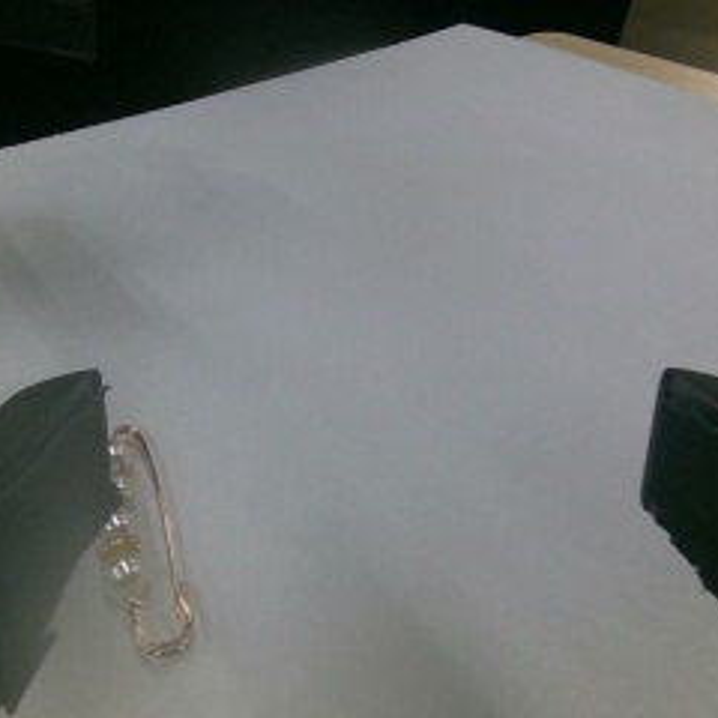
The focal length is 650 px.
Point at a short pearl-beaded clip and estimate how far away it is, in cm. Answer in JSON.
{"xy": [124, 548], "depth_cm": 17.9}
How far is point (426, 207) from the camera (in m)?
0.31
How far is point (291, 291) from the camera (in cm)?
26.4
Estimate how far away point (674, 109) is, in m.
0.38
